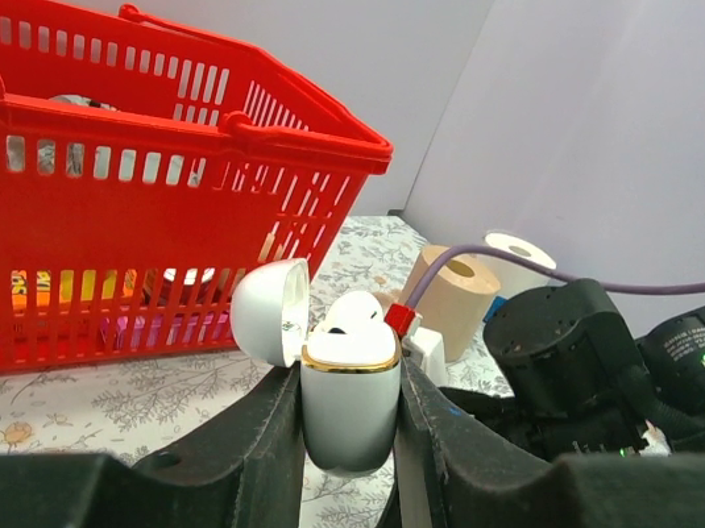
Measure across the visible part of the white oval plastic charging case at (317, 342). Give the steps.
Physical span ≈ 5.1 cm
Opposite edges: (268, 264), (389, 453)
Apparent span = √((389 - 268)² + (453 - 264)²) = 224 px
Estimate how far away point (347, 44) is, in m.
0.747
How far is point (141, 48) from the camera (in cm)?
55.3
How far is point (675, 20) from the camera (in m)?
0.671
